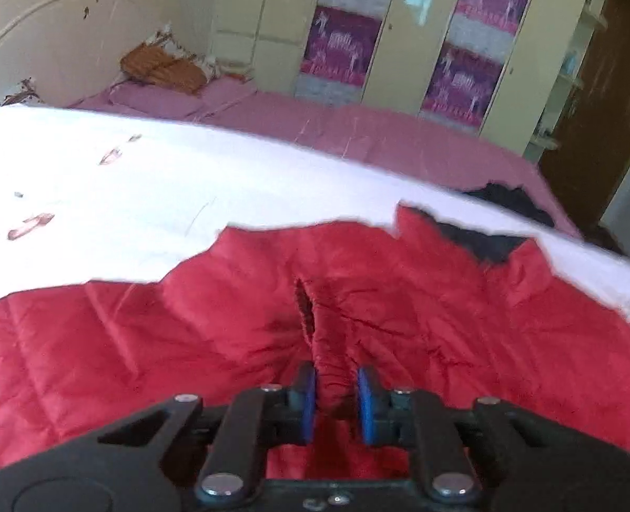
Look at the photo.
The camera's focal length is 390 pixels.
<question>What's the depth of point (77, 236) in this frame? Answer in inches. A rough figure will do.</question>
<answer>It's roughly 11 inches from the lens.</answer>
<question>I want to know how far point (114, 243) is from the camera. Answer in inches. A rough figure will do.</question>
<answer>Around 11 inches.</answer>
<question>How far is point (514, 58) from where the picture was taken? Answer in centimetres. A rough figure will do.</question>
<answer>190 centimetres, roughly.</answer>
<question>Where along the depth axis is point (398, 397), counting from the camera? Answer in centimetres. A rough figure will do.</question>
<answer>11 centimetres or so.</answer>
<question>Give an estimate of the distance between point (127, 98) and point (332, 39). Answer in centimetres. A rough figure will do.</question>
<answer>About 129 centimetres apart.</answer>
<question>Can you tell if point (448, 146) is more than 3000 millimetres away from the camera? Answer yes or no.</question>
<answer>No.</answer>
